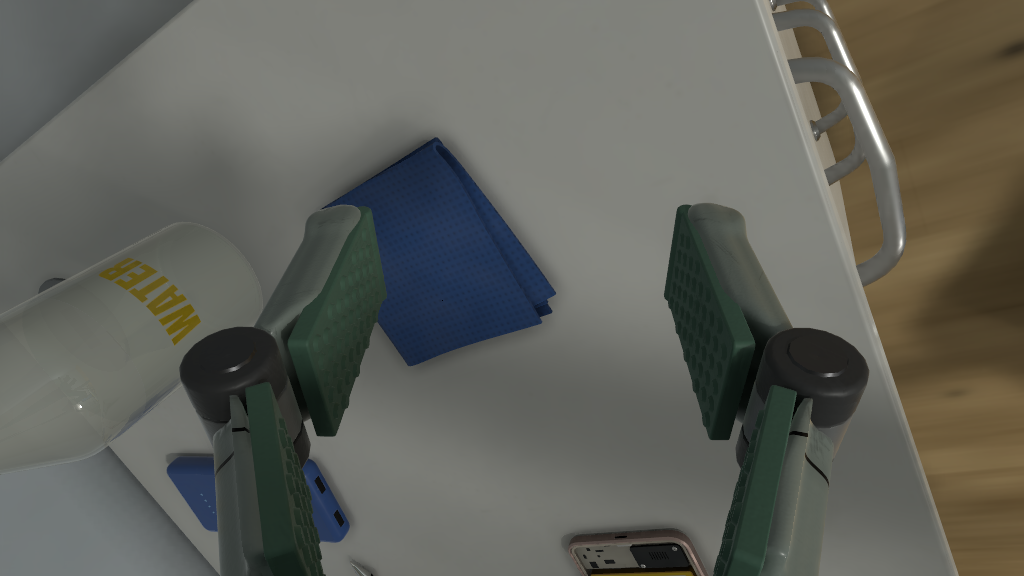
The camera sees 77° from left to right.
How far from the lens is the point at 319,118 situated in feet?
0.959

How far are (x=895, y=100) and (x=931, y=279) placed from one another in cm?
27.9

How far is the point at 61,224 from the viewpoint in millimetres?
396

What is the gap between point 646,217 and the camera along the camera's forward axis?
0.857ft

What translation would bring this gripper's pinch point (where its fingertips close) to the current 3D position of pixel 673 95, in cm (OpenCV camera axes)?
(5.7, -6.8, 9.8)

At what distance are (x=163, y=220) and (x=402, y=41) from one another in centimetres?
19.4

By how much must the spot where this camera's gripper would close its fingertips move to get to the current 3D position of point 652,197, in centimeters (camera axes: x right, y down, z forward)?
(5.4, -3.4, 12.0)

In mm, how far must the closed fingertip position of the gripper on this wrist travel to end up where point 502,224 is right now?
146

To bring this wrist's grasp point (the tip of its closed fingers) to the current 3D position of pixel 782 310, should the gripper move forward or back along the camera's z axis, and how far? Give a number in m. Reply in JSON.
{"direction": "back", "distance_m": 0.028}

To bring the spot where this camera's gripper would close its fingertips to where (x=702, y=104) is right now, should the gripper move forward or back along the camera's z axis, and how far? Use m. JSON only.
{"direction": "forward", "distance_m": 0.096}

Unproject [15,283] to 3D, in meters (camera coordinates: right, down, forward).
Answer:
(-0.346, -0.003, 0.447)

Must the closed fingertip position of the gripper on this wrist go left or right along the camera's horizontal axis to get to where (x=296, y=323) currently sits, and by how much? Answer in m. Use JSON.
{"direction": "left", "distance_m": 0.039}

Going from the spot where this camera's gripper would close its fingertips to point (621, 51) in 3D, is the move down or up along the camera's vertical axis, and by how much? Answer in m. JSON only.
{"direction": "up", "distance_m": 0.084}

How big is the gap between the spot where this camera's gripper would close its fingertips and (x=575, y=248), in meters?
0.146

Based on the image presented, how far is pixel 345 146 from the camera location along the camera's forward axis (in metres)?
0.295

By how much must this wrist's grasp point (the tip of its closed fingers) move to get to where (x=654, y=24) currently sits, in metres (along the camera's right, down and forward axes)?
(0.048, -0.090, 0.088)

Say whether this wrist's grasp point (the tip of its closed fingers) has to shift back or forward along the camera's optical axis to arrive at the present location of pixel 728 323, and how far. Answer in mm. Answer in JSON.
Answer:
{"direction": "back", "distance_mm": 31}

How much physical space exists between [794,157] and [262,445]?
20.8cm

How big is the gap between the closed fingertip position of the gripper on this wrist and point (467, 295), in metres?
0.170

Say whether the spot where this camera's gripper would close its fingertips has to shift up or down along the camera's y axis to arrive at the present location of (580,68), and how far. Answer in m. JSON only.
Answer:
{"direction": "up", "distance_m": 0.080}
